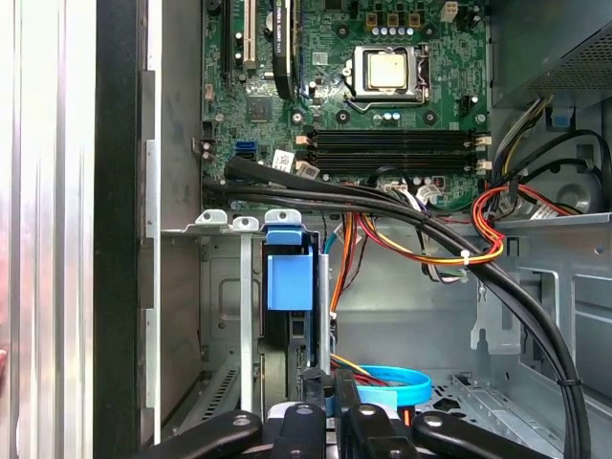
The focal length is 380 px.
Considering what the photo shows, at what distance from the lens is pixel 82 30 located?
0.341m

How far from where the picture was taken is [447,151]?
31.9 cm

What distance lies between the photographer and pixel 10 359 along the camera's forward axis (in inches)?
13.14

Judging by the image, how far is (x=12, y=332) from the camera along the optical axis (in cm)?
33.3

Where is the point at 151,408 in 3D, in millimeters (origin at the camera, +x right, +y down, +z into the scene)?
(-70, 79, 169)

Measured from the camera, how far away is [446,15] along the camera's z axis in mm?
319

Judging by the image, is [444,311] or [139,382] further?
[444,311]

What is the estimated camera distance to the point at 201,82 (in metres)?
0.321

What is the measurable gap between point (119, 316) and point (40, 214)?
241 mm

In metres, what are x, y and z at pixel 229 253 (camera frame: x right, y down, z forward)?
(-0.067, 0.017, 0.330)

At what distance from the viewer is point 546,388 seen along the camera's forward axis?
0.818 feet

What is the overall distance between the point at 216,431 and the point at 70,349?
30.5 centimetres

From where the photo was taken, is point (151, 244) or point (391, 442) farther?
point (151, 244)

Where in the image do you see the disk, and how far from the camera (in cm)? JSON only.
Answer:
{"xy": [288, 269], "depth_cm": 17.9}

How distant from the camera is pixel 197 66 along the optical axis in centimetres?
31.0

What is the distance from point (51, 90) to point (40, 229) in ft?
0.412

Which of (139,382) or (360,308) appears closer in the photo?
(139,382)

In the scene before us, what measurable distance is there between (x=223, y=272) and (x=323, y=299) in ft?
0.535
